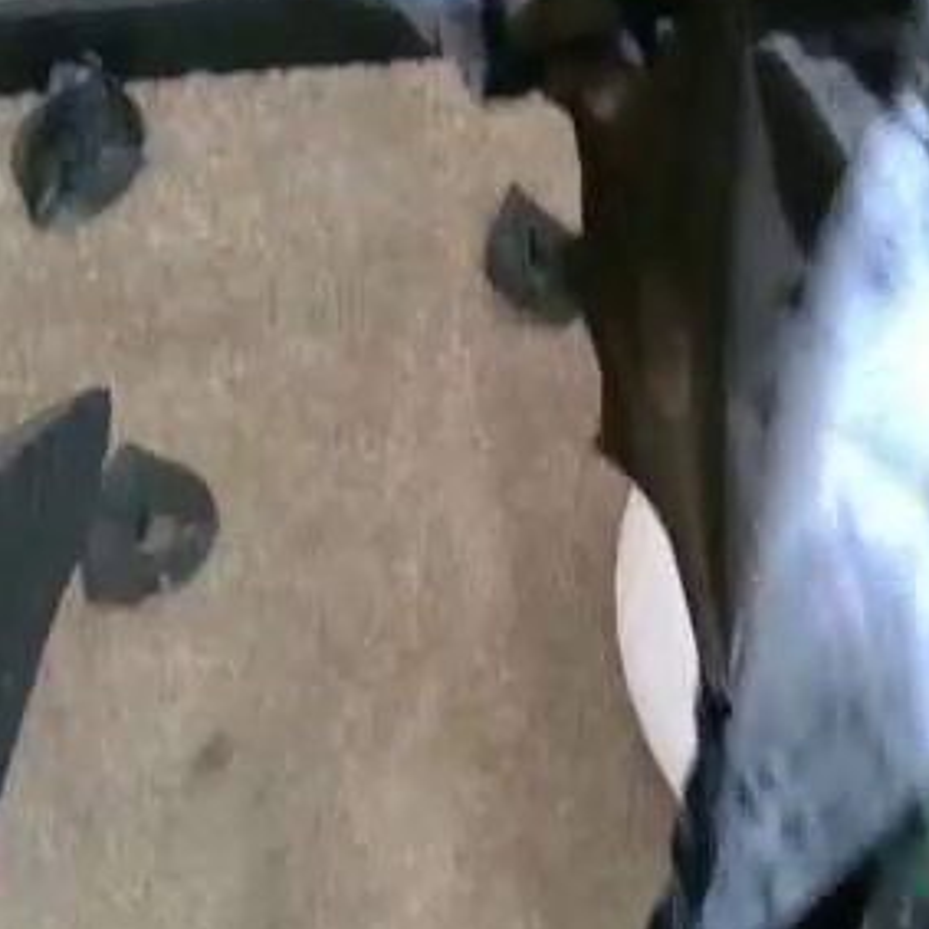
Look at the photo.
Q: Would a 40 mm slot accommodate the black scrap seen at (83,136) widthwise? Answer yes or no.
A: no
